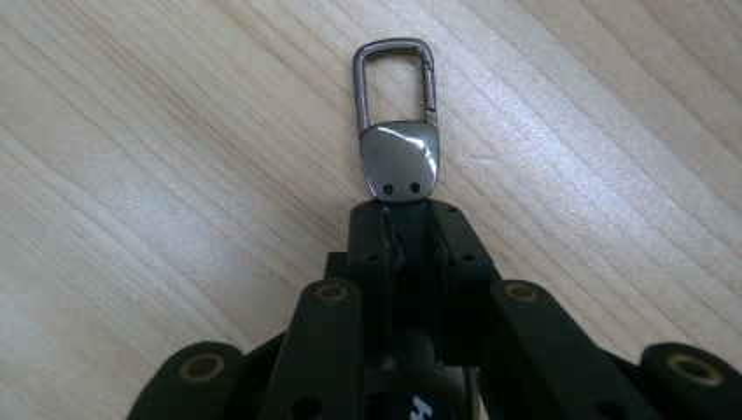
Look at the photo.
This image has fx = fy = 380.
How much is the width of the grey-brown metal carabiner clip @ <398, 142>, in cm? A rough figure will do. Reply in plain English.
The grey-brown metal carabiner clip @ <398, 142> measures 2 centimetres across.
